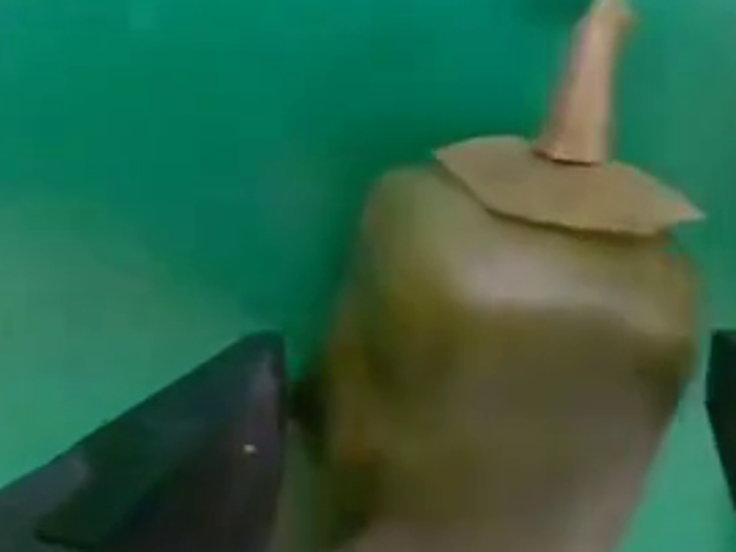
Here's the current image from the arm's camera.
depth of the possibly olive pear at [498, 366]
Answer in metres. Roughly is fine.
0.09 metres
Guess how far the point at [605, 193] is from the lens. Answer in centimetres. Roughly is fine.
10 centimetres
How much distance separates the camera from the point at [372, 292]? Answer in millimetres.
100 millimetres
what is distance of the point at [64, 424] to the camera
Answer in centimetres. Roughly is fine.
13 centimetres
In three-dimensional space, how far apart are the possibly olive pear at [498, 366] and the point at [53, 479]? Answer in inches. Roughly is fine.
2 inches
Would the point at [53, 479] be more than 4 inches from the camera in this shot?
No
